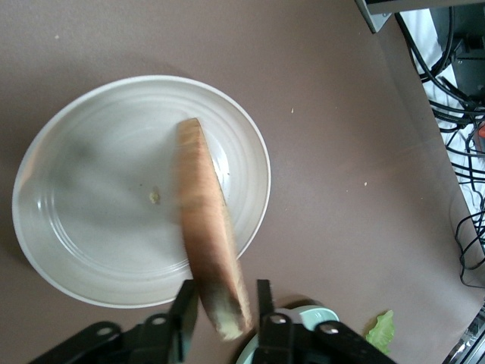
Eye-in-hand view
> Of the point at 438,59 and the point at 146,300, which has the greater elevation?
point at 146,300
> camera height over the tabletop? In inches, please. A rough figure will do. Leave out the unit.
10
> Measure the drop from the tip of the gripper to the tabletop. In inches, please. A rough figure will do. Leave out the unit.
5
